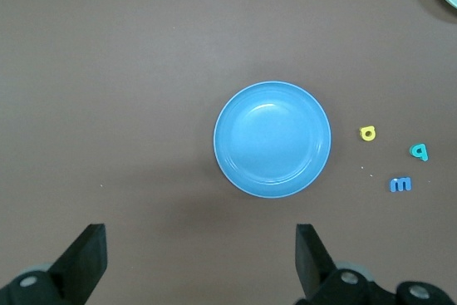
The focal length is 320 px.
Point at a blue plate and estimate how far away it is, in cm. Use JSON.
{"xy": [272, 134], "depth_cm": 55.8}
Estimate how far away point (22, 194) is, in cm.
56.1
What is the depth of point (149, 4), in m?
0.550
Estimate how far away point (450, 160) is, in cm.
57.1
